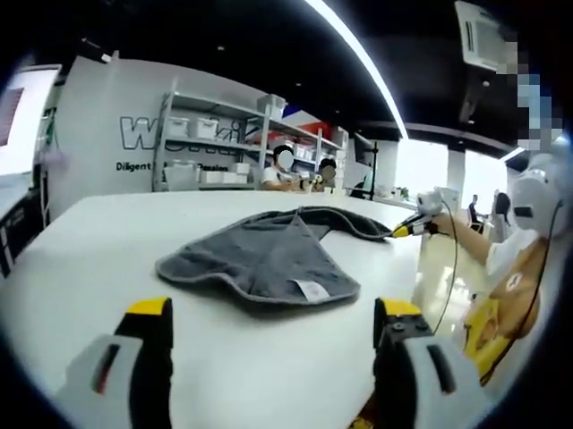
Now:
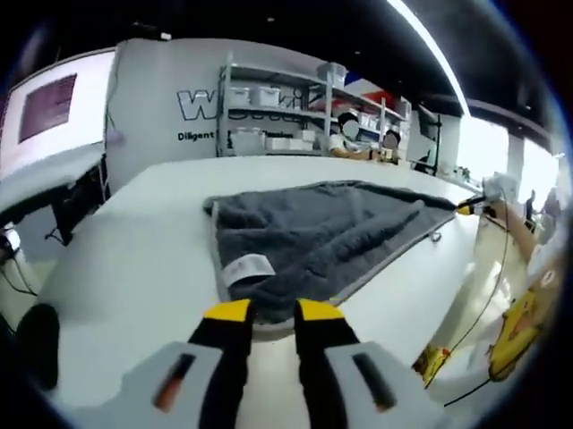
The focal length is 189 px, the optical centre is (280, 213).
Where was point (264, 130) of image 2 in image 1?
[199, 163]
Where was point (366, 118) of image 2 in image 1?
[302, 149]
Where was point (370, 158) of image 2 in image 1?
[301, 188]
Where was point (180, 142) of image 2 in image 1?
[118, 172]
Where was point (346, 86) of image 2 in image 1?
[283, 118]
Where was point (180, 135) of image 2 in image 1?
[118, 165]
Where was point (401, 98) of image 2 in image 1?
[338, 128]
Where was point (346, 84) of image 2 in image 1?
[285, 116]
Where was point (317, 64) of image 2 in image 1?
[257, 96]
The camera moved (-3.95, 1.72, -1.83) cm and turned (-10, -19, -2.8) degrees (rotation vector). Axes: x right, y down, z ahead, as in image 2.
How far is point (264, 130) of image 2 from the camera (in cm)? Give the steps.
In image 1: (199, 163)
Lens distortion: too large to triangulate
Depth by eye ~ 279.5 cm
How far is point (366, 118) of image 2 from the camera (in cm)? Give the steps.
In image 1: (302, 149)
Lens distortion: too large to triangulate
Depth by eye ~ 293.8 cm
